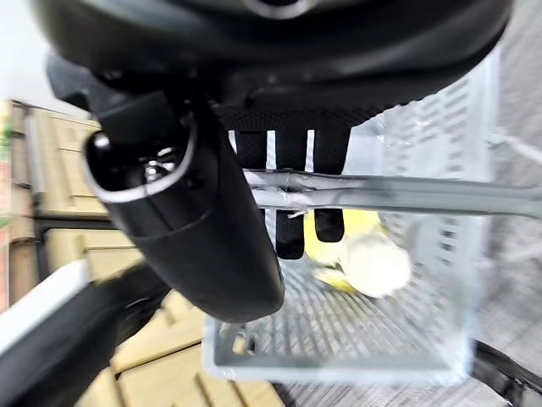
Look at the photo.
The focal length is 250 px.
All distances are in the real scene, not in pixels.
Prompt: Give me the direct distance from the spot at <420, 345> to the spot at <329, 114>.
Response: about 12.3 inches

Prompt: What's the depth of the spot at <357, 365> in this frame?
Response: about 10.3 inches

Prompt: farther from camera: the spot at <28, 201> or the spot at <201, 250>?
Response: the spot at <28, 201>

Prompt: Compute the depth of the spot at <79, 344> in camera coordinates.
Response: about 4.4 inches

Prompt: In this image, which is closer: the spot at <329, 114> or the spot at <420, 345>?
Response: the spot at <329, 114>

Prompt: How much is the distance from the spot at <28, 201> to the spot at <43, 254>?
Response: about 10.6 inches

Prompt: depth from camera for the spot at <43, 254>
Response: about 28.5 inches

